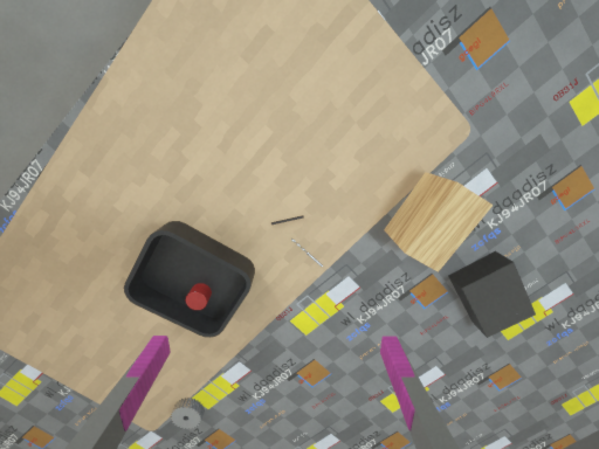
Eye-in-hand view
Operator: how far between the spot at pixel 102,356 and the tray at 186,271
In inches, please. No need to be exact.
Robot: 7 inches.
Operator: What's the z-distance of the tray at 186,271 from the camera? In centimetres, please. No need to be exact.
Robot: 34 centimetres.
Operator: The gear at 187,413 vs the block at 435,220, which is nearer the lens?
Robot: The block.
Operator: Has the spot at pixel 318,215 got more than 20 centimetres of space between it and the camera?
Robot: Yes.
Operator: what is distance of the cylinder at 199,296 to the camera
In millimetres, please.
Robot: 328 millimetres.
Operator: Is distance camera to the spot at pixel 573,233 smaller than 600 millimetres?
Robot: Yes.
